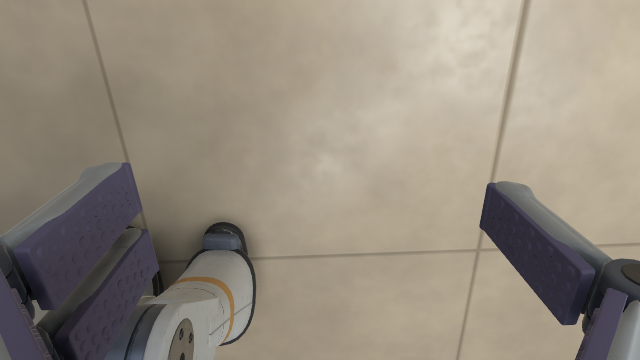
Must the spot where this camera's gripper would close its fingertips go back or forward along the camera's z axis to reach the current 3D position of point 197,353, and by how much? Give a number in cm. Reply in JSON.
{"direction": "forward", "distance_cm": 21.7}

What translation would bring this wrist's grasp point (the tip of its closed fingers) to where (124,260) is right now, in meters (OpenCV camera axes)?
(-0.060, 0.014, -0.016)

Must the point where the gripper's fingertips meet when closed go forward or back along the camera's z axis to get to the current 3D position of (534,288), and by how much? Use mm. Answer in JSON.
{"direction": "back", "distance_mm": 28}

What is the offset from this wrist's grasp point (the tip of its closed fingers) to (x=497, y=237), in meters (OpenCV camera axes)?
(0.061, 0.008, -0.008)

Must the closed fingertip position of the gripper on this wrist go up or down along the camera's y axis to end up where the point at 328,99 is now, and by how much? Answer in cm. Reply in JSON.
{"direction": "up", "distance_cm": 13.3}

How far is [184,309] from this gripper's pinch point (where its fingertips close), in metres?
0.230

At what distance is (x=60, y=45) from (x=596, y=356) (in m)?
0.648

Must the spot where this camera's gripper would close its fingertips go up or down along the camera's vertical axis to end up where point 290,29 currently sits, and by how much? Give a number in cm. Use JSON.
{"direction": "up", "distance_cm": 22.1}

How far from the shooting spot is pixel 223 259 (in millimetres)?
584

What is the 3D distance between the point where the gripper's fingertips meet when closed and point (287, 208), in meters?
0.508

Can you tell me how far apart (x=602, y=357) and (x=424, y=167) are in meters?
0.560

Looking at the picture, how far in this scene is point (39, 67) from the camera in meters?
0.526

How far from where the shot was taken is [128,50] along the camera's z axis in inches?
20.45

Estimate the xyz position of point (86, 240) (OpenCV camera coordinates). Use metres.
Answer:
(-0.061, 0.016, 0.097)

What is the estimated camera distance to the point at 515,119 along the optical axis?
1.896 ft

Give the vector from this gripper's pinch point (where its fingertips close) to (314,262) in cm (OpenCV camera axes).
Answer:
(-0.9, 14.3, 55.5)

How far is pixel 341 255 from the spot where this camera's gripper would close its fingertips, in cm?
56.6

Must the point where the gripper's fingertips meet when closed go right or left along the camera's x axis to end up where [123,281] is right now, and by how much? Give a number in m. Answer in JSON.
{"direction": "left", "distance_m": 0.059}

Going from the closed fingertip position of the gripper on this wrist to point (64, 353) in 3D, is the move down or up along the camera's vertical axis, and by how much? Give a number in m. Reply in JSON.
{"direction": "down", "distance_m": 0.032}

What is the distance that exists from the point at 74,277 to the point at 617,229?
2.763 feet
